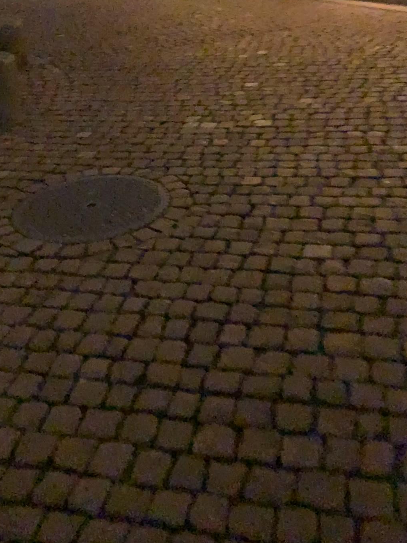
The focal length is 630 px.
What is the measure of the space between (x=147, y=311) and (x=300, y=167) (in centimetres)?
132

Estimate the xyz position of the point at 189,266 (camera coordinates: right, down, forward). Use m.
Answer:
(-0.05, -0.02, 2.39)

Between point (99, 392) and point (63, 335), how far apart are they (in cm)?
32

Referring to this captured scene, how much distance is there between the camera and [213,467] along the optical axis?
5.13 feet

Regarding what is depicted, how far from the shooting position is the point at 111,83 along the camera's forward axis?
466 cm

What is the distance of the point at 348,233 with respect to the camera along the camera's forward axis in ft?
8.16

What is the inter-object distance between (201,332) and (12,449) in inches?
26.5

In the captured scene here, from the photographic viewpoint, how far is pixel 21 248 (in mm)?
2600

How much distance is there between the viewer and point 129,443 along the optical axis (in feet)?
5.45

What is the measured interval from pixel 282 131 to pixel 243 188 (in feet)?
2.55

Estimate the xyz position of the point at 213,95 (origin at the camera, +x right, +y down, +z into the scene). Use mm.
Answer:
(66, -1186, 4226)

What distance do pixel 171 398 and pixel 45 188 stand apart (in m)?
1.66

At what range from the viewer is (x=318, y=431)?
5.37 ft

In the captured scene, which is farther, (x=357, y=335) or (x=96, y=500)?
(x=357, y=335)

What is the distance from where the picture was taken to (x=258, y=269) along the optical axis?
2.33 m

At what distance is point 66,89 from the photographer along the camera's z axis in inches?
182

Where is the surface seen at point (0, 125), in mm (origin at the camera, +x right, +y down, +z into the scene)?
(-1289, -925, 3964)

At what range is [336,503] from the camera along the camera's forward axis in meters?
1.46

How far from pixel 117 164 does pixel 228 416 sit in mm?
1936
